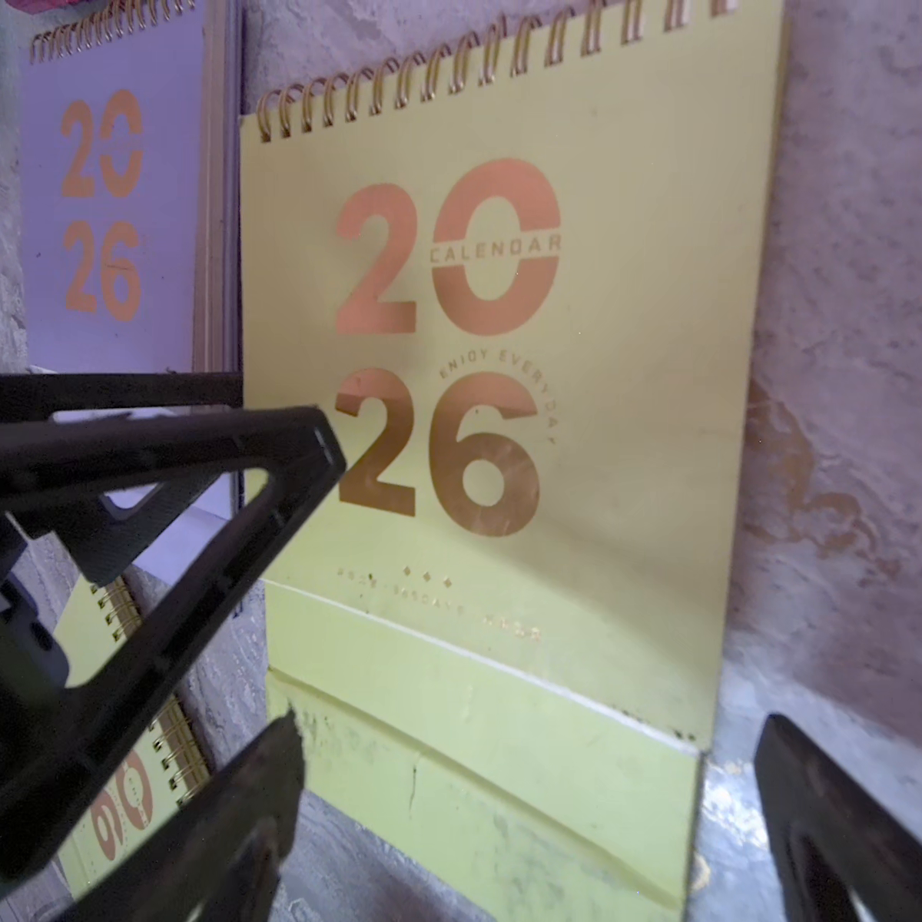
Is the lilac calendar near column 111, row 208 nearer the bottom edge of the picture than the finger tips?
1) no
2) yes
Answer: 1)
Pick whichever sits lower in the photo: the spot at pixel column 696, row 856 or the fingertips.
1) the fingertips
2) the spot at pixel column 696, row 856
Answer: 2)
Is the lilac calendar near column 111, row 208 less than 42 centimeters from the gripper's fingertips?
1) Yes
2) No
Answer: 1)
